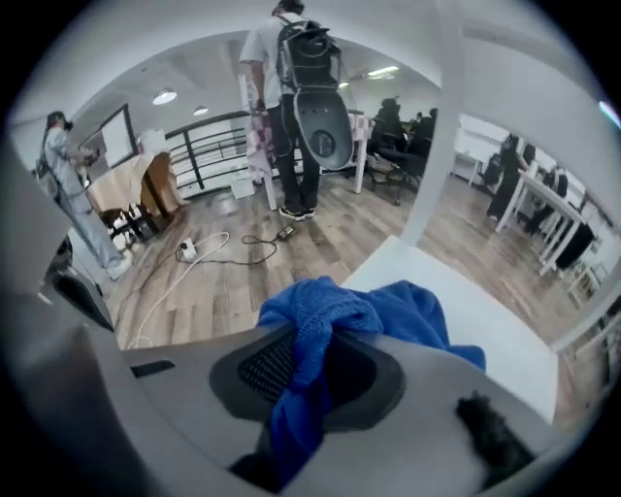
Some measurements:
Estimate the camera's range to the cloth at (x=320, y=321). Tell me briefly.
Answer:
From the lens, the cloth at (x=320, y=321) is about 9.0 centimeters away.
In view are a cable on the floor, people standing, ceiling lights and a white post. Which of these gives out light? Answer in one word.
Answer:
Lights
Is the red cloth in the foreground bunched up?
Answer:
The bunched-up cloth in the foreground is blue, not red.
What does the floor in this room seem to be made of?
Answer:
It seems to be made of wood or wood-look planks.
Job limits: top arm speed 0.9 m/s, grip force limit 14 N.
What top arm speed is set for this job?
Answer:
The top arm speed is set to 0.9 m/s.
